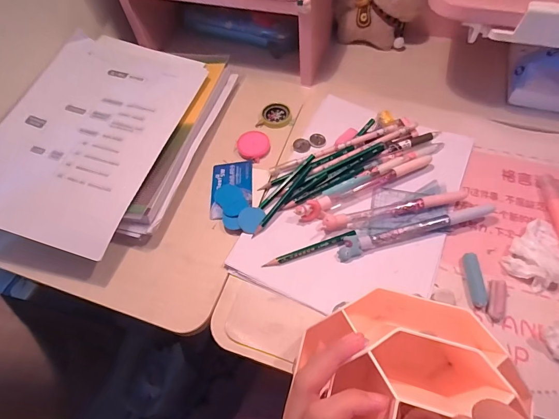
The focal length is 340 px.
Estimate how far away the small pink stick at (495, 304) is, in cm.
34.4
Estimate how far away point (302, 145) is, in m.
0.467
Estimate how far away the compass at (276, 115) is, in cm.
50.5
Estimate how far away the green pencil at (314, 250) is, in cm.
38.4
